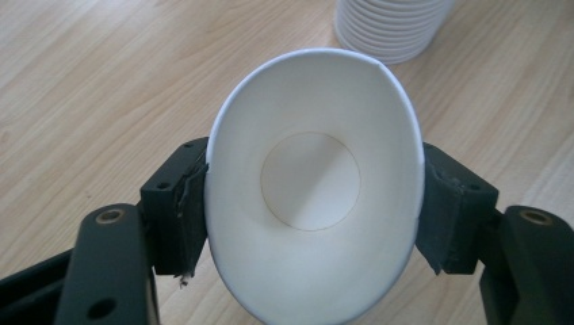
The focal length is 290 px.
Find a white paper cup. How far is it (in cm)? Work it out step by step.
Pixel: (385, 29)
Opposite edges: (336, 31), (436, 31)
Span in the image = 436 - 336 = 100 px
Real span ~ 6.4 cm
Depth = focal length * real span / span in the image = 290 * 6.4 / 100 = 18.6 cm
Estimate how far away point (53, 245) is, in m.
0.195
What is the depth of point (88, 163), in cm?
20.8
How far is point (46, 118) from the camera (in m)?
0.221
